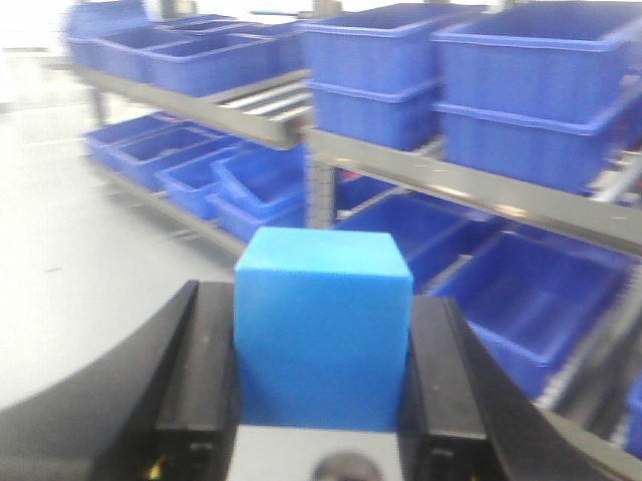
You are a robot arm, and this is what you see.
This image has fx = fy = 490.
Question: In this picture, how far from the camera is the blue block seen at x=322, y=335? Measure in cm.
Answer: 9.6 cm

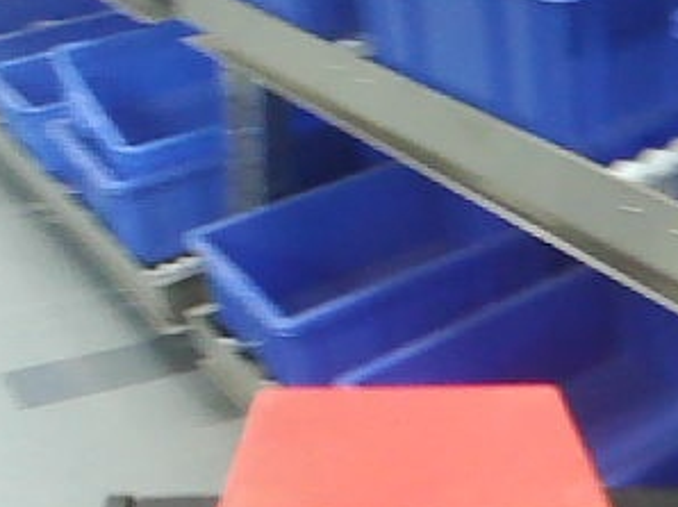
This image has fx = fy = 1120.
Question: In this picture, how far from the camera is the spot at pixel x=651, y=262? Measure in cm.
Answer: 89.7 cm

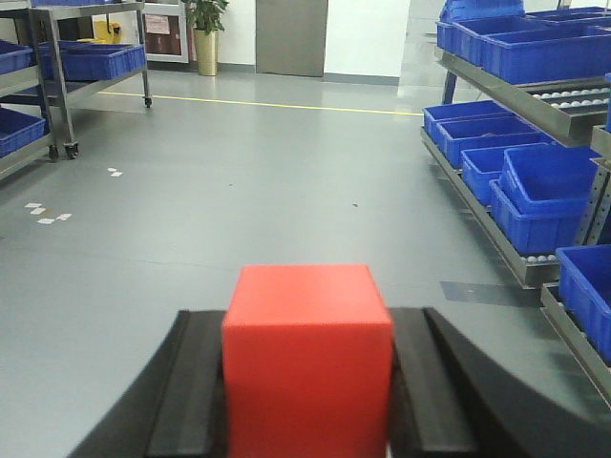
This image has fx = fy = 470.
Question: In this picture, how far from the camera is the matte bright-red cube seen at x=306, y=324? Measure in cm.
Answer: 8.7 cm

